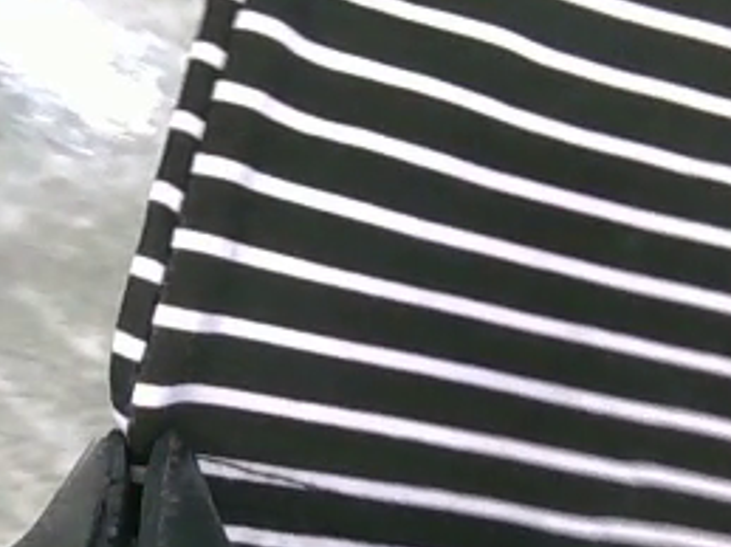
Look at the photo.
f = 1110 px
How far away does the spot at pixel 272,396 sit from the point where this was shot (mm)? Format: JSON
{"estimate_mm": 194}
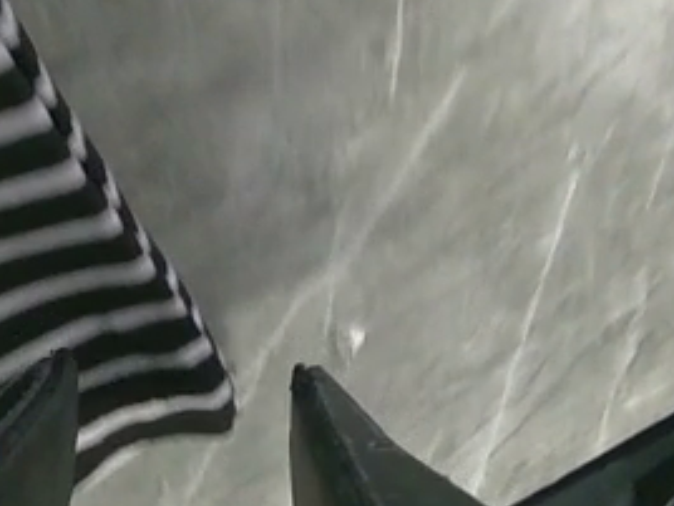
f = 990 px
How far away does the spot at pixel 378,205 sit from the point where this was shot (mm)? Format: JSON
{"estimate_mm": 180}
